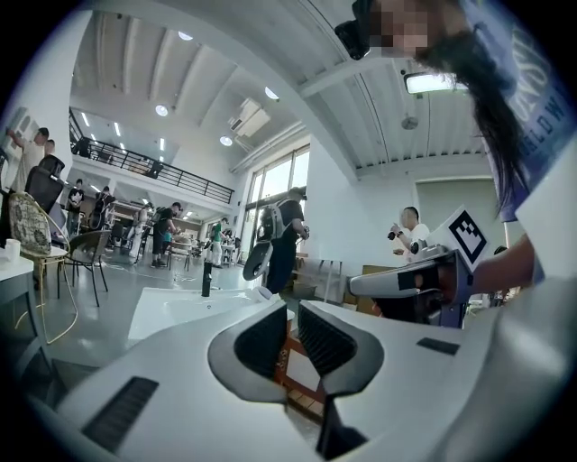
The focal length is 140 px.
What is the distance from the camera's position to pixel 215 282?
2366mm

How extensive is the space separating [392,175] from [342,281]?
2.187 m

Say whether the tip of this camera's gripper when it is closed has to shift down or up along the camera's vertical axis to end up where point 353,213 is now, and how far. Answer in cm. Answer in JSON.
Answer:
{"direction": "up", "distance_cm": 43.7}

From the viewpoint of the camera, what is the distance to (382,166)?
2183 mm

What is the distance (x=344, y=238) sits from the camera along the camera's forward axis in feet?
8.436

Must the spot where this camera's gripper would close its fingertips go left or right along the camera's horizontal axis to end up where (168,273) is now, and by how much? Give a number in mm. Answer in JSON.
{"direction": "left", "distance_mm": 2412}

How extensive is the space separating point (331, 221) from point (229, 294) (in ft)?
8.288

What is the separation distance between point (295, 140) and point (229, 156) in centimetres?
376.4

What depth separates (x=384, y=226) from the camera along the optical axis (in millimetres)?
2122

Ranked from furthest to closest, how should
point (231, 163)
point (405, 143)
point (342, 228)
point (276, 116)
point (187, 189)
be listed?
point (231, 163) → point (187, 189) → point (276, 116) → point (342, 228) → point (405, 143)

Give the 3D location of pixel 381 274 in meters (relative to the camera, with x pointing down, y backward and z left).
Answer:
(0.050, -0.142, -0.109)

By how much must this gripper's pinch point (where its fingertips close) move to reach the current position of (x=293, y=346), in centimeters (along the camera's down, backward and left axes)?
(45.3, -39.3, -0.4)

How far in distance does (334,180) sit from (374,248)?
1.696 metres

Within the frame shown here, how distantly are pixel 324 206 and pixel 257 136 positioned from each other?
14.270 feet

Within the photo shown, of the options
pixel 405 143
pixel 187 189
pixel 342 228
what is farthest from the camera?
pixel 187 189

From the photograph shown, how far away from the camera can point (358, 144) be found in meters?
1.915

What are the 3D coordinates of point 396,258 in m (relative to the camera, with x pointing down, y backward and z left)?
(0.423, -1.908, -1.739)

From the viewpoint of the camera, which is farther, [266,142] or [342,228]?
[266,142]

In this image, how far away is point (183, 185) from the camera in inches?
188.59

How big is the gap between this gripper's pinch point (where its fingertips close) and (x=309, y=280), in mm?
2730

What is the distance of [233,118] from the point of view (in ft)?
12.486

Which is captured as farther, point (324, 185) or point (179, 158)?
point (179, 158)

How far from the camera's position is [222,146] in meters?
5.622

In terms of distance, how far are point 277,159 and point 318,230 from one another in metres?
3.782

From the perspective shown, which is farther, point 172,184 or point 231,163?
point 231,163

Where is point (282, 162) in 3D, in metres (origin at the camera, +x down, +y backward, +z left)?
(-2.675, -4.870, 0.305)

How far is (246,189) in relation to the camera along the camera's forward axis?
5.755m
